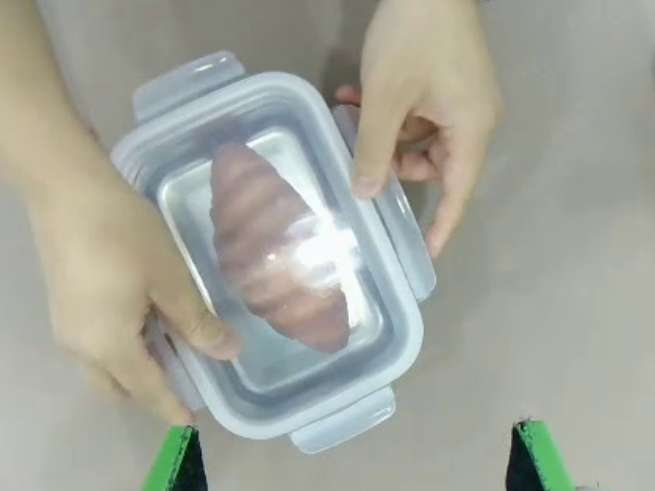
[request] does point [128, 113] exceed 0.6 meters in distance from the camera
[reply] No.
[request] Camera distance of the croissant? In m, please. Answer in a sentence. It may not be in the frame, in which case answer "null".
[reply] The camera is 0.329 meters from the croissant.
